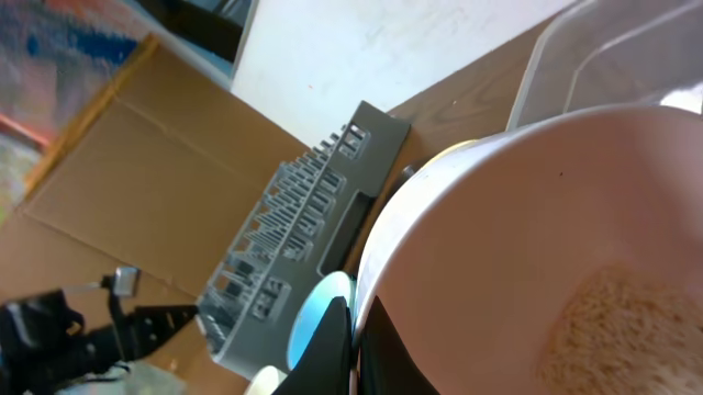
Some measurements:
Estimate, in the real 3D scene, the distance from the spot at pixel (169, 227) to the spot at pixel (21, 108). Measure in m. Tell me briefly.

Approximately 0.470 metres.

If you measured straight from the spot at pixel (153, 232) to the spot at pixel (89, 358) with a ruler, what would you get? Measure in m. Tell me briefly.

I get 0.610 metres.

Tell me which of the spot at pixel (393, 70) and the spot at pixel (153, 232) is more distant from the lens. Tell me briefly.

The spot at pixel (153, 232) is more distant.

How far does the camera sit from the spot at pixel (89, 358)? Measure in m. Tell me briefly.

The depth is 0.466 metres.

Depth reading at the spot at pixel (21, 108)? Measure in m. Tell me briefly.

The depth is 0.910 metres.

